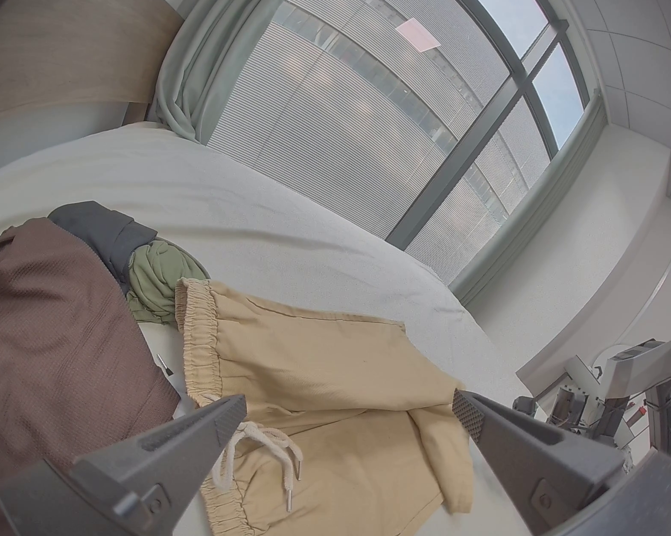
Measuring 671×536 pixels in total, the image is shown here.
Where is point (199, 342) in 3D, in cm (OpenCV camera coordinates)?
(-11.7, 6.1, 16.5)

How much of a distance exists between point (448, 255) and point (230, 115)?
173.2 centimetres

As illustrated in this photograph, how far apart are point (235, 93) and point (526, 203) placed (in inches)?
83.06

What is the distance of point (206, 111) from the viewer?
0.782m

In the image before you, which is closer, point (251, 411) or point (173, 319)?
point (251, 411)

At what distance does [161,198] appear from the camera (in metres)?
0.369

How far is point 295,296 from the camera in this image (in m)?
0.387

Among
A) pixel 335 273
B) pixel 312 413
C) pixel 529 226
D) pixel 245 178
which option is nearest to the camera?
pixel 312 413

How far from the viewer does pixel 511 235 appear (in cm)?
152.5

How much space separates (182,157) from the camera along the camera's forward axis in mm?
601

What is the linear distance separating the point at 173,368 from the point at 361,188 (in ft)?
4.384

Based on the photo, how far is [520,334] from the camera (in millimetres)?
1471

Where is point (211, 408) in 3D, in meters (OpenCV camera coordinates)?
(-0.049, 0.054, 0.069)

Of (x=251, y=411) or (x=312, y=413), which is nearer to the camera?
(x=251, y=411)

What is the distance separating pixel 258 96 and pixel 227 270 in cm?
103.1

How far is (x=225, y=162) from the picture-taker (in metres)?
0.828

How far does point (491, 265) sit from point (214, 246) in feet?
6.653

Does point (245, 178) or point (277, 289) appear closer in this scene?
point (277, 289)

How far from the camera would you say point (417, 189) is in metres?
1.425

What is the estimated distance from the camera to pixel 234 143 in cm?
99.6

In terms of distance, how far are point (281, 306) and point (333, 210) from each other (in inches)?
44.00

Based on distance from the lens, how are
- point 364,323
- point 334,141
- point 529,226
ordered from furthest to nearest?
point 529,226 → point 334,141 → point 364,323

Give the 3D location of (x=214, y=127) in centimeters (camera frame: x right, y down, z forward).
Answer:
(-56.6, -66.6, 87.7)
